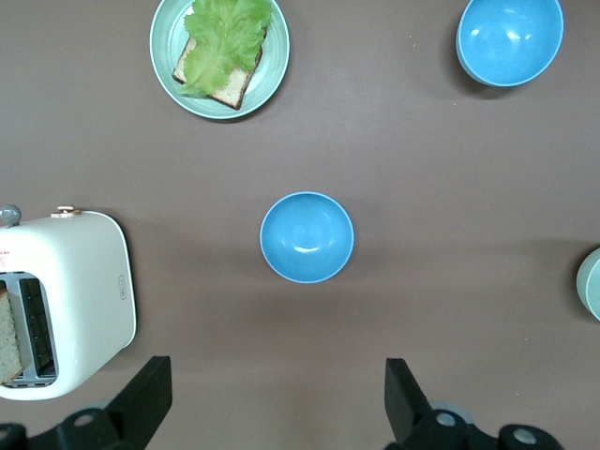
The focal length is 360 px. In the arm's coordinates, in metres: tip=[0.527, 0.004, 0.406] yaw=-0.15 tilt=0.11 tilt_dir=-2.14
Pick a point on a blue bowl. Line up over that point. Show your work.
Blue bowl: at (307, 232)
Going straight down, the gripper lands at: (307, 221)
Gap right in the picture ≈ -0.002 m
Gap up in the picture ≈ -0.016 m
Picture right, in the arm's axes = (cos(yaw), sin(yaw)) = (cos(-0.15), sin(-0.15)) = (0.989, -0.149)
Picture up, in the arm's axes = (-sin(yaw), cos(yaw)) = (0.149, 0.989)
Move = gap right · picture right + gap up · picture up = -0.002 · (0.989, -0.149) + (-0.016) · (0.149, 0.989) = (-0.004, -0.016) m
Goal = tip + move = (0.527, 0.004) + (-0.004, -0.016) = (0.523, -0.012) m
Length of the move = √((-0.004)² + (-0.016)²) = 0.016 m
Lined up to begin with (within 0.02 m)? 0.016 < 0.02, so yes
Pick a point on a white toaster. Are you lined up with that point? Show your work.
White toaster: at (66, 272)
Going straight down, the gripper lands at: (307, 221)
Gap right in the picture ≈ -0.284 m
Gap up in the picture ≈ -0.033 m
Picture right, in the arm's axes = (cos(yaw), sin(yaw)) = (cos(-0.15), sin(-0.15)) = (0.989, -0.149)
Picture up, in the arm's axes = (-sin(yaw), cos(yaw)) = (0.149, 0.989)
Move = gap right · picture right + gap up · picture up = -0.284 · (0.989, -0.149) + (-0.033) · (0.149, 0.989) = (-0.286, 0.010) m
Goal = tip + move = (0.527, 0.004) + (-0.286, 0.010) = (0.241, 0.014) m
Length of the move = √((-0.286)² + 0.010²) = 0.286 m
Lined up (within 0.02 m)? 0.286 ≥ 0.02, so no
